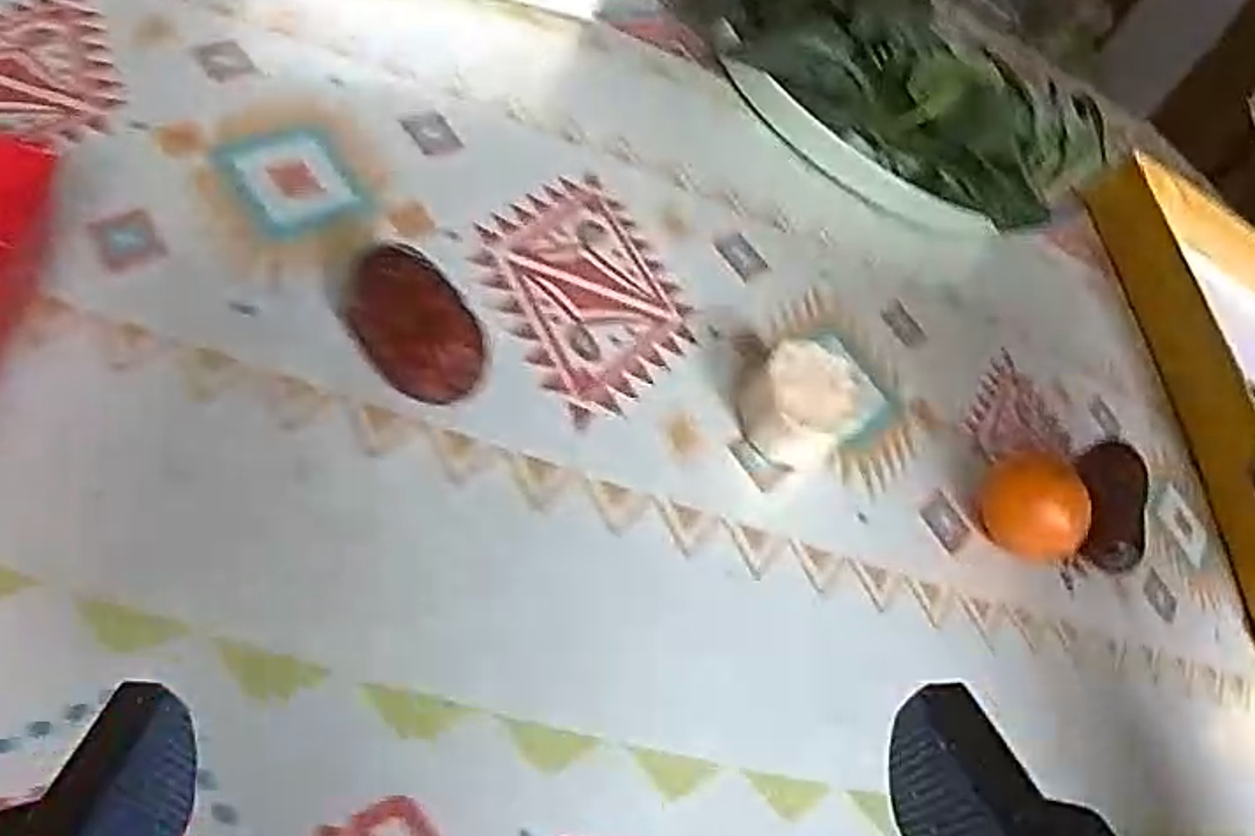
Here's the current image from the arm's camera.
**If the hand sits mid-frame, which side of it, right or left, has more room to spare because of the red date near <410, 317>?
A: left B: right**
B: right

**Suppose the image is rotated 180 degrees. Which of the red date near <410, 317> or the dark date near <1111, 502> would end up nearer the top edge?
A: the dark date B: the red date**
A: the dark date

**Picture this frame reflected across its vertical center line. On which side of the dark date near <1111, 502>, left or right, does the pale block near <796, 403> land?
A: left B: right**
B: right

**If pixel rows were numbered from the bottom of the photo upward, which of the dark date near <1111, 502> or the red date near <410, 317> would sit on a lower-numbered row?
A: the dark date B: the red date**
A: the dark date

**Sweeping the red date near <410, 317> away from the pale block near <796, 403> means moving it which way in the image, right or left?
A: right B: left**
B: left

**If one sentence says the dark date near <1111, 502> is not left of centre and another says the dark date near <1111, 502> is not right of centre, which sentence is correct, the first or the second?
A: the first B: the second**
A: the first

